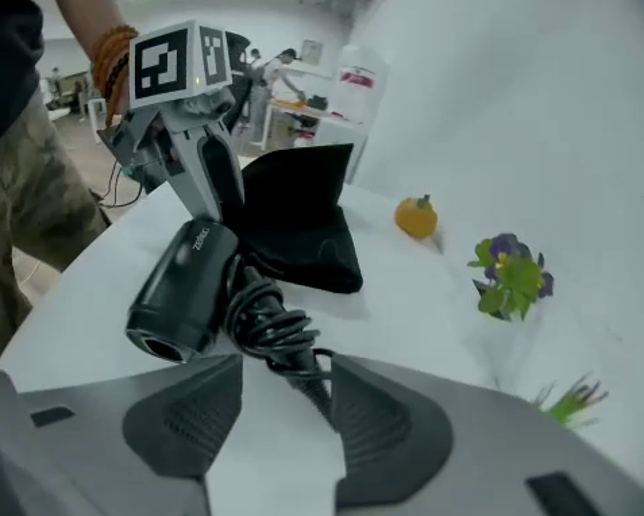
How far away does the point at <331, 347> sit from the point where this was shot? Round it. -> Around 21 cm.
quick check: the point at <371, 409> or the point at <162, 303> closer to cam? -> The nearer one is the point at <371, 409>.
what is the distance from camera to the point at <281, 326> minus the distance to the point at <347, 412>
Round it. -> The gap is 4 cm.
